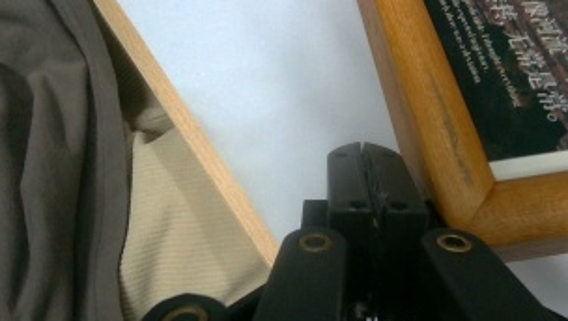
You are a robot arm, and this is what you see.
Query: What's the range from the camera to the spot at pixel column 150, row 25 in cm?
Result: 17.7
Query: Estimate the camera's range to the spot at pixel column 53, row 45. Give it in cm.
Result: 27.8
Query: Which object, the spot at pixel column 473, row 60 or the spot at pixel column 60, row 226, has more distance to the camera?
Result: spot at pixel column 60, row 226
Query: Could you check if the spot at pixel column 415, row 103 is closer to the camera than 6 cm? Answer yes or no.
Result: No.
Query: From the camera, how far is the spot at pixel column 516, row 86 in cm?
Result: 10.8
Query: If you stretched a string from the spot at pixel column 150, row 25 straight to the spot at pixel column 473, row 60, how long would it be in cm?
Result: 13.1
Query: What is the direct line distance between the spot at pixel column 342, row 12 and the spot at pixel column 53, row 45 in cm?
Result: 20.8
